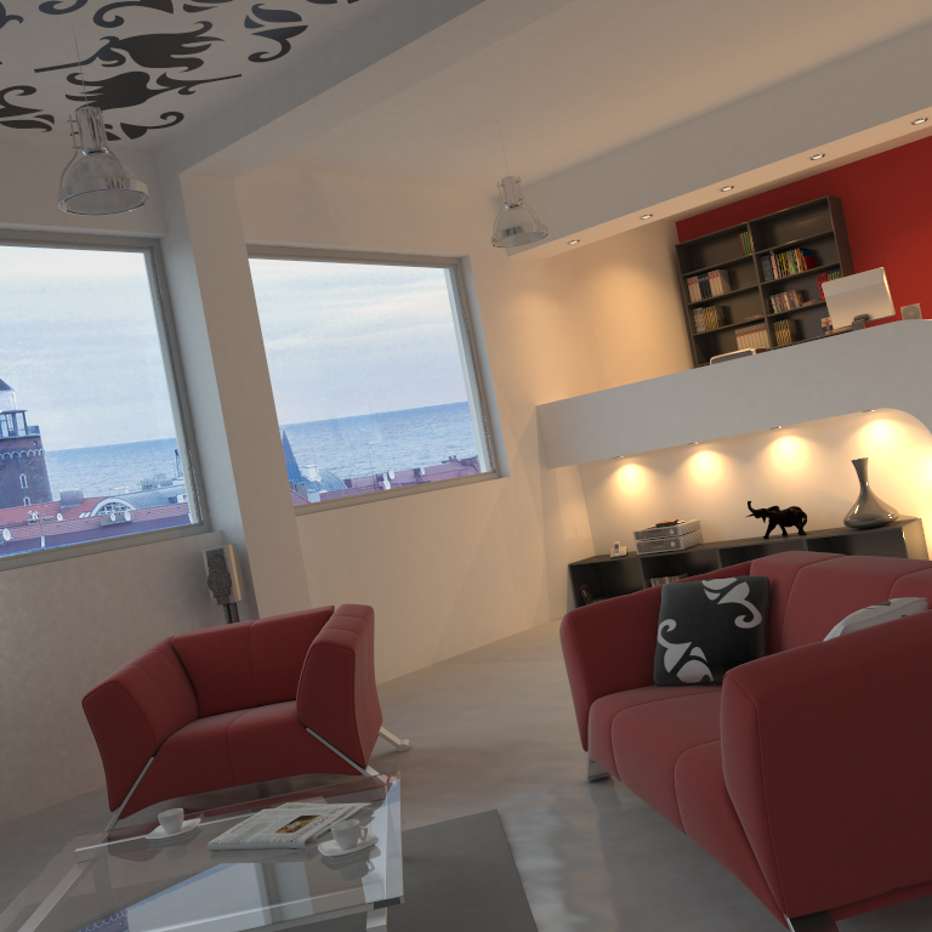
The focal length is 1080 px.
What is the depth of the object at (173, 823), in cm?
337.7
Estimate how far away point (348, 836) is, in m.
2.873
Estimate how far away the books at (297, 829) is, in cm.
317.4
